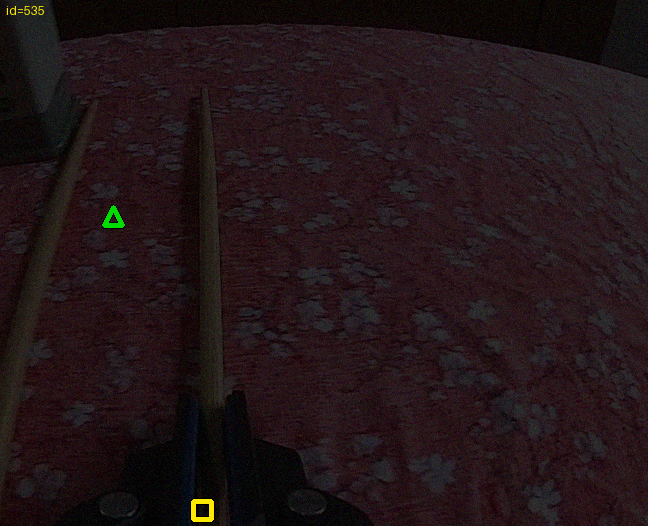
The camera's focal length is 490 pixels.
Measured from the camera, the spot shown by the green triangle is 6.9in away.
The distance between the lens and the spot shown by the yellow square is 4.2in.
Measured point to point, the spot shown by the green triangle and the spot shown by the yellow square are 4.6in apart.
